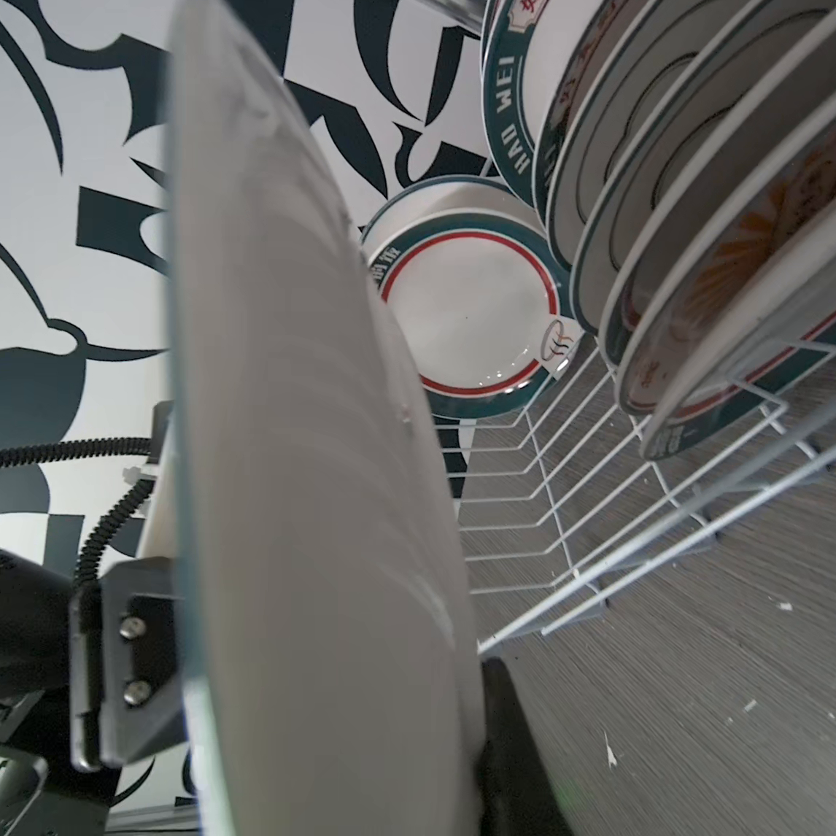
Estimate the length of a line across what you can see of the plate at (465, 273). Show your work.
True size ~ 17.9 cm
Edge pixels: (440, 213), (525, 401)
Apparent size = sqrt((525 - 440)**2 + (401 - 213)**2) = 206 px
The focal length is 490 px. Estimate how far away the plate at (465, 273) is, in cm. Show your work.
Depth = focal length * true size / apparent size = 490 * 17.9 / 206 = 42.6 cm
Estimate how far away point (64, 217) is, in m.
0.51
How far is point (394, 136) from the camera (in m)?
0.59
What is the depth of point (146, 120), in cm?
52.2
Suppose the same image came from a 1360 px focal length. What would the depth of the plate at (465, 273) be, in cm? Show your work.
Depth = focal length * true size / apparent size = 1360 * 17.9 / 206 = 118.2 cm
